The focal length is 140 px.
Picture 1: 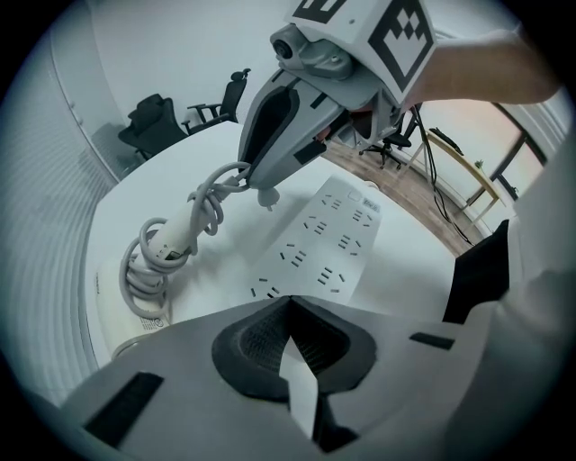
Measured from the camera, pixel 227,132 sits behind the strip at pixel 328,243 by 9.5 in.
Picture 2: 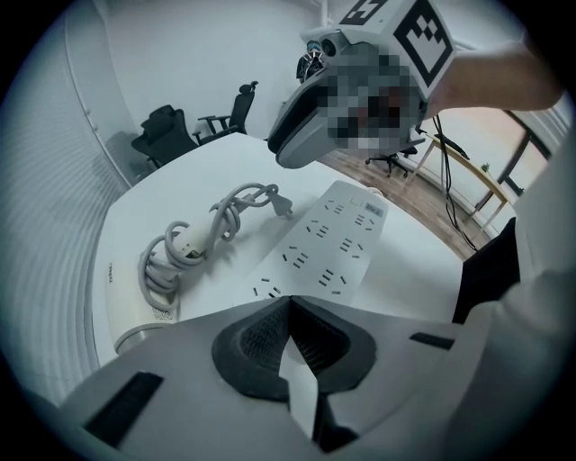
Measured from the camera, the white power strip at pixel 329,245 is 5.4 in away.
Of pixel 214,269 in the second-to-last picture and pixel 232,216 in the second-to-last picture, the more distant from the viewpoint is pixel 232,216 in the second-to-last picture.
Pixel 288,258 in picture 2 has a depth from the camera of 5.1 in.
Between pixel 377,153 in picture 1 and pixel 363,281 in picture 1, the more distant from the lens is pixel 377,153 in picture 1.
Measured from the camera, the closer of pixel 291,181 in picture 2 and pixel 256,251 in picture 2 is pixel 256,251 in picture 2.
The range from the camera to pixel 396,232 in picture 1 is 7.4 in.
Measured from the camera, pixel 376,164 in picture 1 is 63.0 in away.
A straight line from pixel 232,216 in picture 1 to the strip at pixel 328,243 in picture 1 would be 5.6 in long.
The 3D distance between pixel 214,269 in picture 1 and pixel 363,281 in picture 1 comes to 7.3 in.
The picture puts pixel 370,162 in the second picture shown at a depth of 69.6 in.
